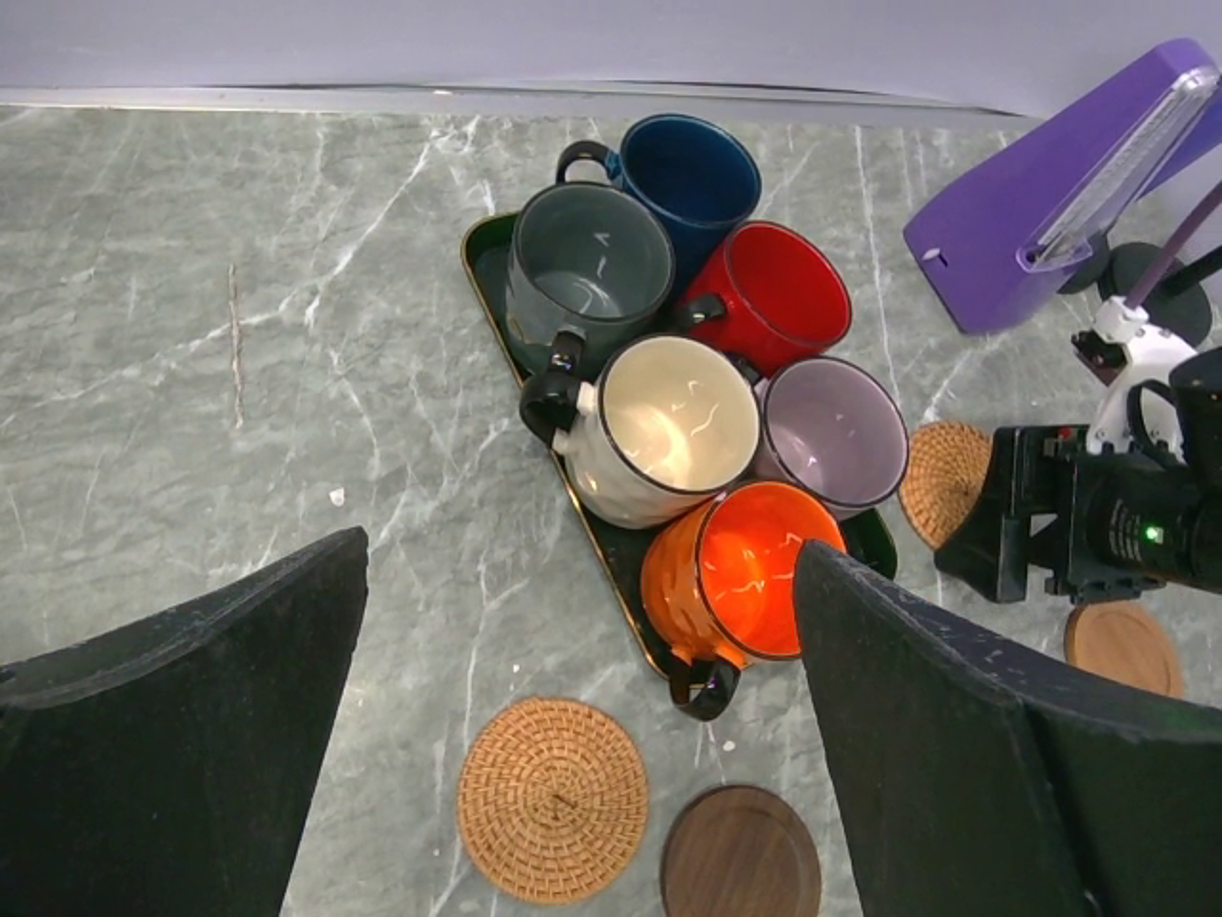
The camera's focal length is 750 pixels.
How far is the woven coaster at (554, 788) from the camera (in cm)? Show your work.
Actual span ≈ 9.9 cm
Edges: (457, 801), (648, 801)
Span in pixels = 648 - 457 = 191 px
Depth = focal length · actual span / span in pixels = 750 · 9.9 / 191 = 38.9 cm
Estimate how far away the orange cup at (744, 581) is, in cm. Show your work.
Actual span ≈ 10.8 cm
Edges: (667, 639), (831, 517)
Span in pixels = √((831 - 667)² + (639 - 517)²) = 204 px
Depth = focal length · actual span / span in pixels = 750 · 10.8 / 204 = 39.7 cm
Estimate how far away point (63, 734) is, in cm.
6.8
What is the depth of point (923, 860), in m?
0.09
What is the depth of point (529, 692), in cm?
40.1
